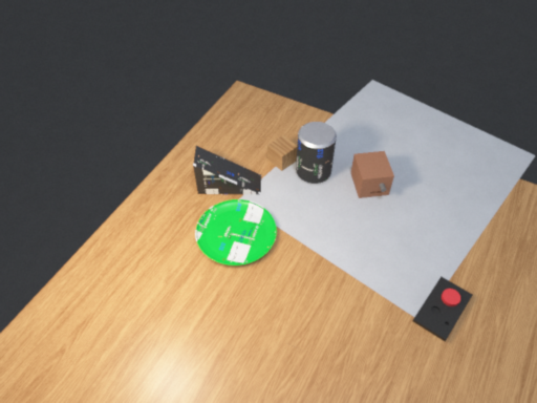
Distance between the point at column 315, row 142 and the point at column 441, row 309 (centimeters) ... 37.1 cm
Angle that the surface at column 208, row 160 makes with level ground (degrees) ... 34 deg
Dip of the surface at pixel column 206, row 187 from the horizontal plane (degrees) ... 90 deg
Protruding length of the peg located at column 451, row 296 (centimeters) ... 0.7 cm
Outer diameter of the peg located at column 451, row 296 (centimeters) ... 3.0 cm
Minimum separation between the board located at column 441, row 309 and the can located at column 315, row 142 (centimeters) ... 29.4 cm
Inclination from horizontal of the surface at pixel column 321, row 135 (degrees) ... 0 deg
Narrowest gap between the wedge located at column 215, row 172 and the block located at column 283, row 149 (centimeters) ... 3.8 cm
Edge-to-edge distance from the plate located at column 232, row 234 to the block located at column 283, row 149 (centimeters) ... 10.8 cm
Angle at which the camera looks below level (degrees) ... 51 deg
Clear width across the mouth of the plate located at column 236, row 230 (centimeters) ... 14.8 cm
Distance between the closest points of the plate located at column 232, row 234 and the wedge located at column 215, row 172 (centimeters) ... 2.2 cm
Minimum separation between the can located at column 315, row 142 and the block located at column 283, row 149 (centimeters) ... 0.9 cm
